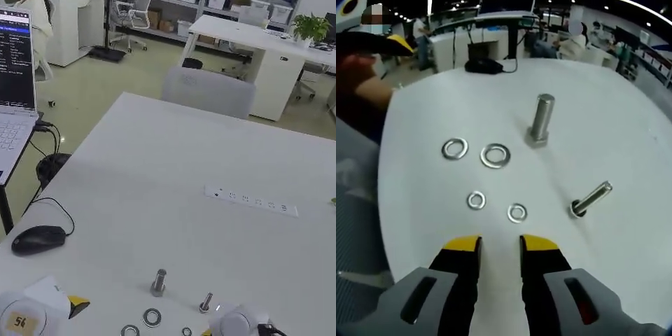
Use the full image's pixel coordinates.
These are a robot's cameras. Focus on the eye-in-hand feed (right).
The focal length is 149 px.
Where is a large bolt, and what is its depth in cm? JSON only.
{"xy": [540, 119], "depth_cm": 15.4}
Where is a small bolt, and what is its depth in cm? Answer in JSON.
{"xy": [589, 199], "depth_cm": 10.9}
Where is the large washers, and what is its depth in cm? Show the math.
Location: (496, 156)
Edge pixels: (479, 156), (509, 156)
Apparent size = 509 - 479 = 30 px
True size ≈ 3.6 cm
Depth = focal length * true size / apparent size = 149 * 3.6 / 30 = 17.9 cm
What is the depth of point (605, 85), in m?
0.35
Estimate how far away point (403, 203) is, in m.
0.15
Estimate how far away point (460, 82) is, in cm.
30.1
